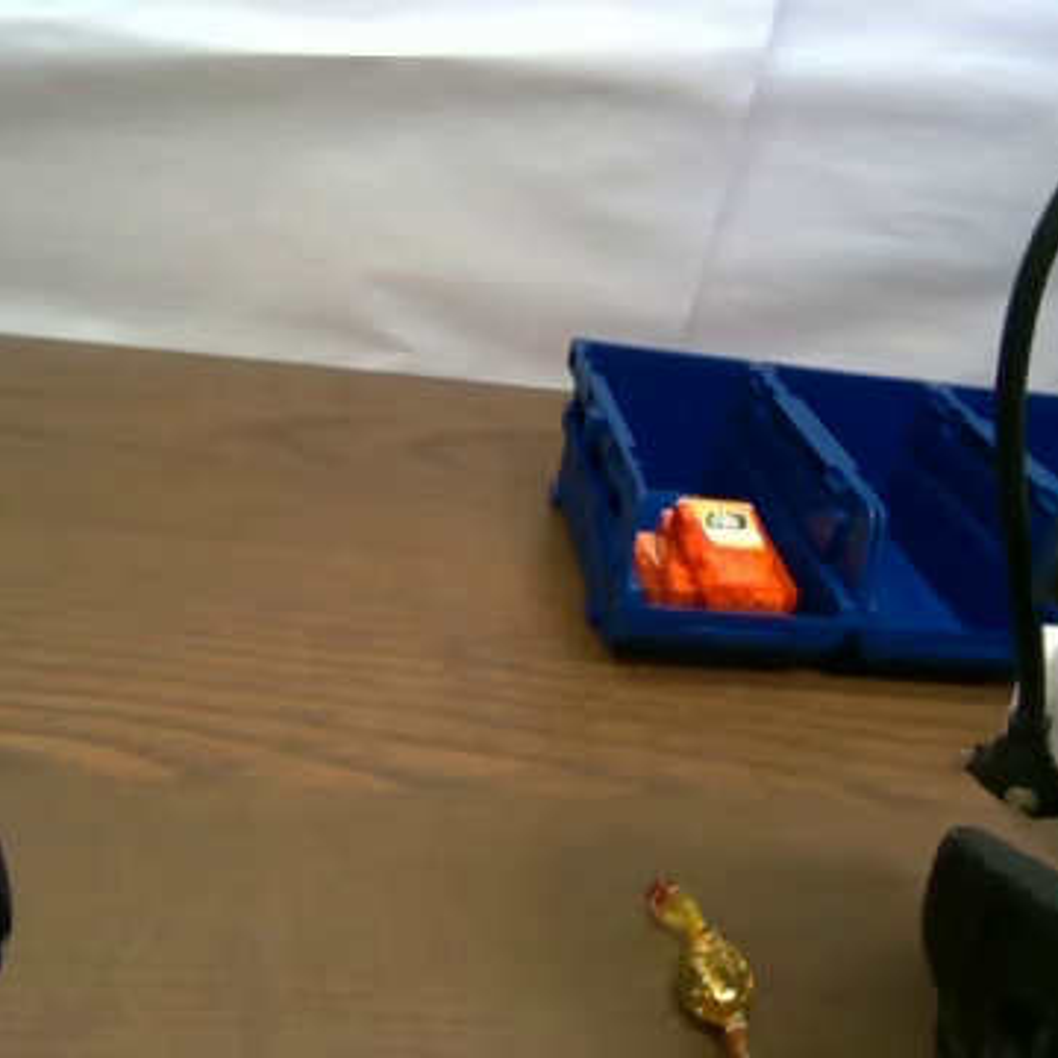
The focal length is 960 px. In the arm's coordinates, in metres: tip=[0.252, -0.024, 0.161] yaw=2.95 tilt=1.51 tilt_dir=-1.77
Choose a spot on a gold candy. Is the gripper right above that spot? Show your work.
Gold candy: at (712, 968)
Spot straight below the gripper: below the picture
Offset right in the picture ~ 0.093 m
Offset up in the picture ~ 0.109 m
Picture right, in the arm's axes = (cos(yaw), sin(yaw)) = (cos(2.95), sin(2.95)) = (-0.982, 0.190)
Picture up, in the arm's axes = (-sin(yaw), cos(yaw)) = (-0.190, -0.982)
Move = offset right * picture right + offset up * picture up = 0.093 * (-0.982, 0.190) + 0.109 * (-0.190, -0.982) = (-0.112, -0.089) m
New position = tip + move = (0.252, -0.024) + (-0.112, -0.089) = (0.140, -0.113) m
Length of the move = sqrt((-0.112)**2 + (-0.089)**2) = 0.143 m
Lined up (within 0.02 m)? 0.143 >= 0.02, so no
